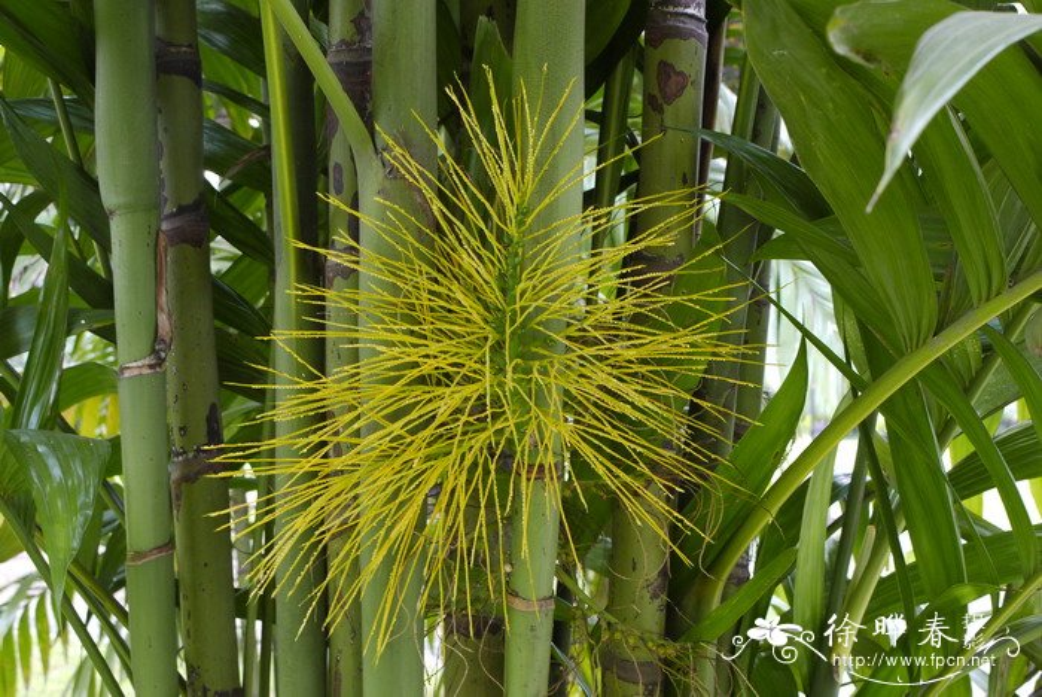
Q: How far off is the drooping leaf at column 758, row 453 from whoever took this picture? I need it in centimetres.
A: roughly 106.9 cm
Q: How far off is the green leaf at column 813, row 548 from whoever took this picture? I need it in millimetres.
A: roughly 1109 mm
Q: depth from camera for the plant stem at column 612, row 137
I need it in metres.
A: roughly 1.085 m
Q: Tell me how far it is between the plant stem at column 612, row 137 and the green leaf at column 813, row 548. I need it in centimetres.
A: roughly 31.9 cm
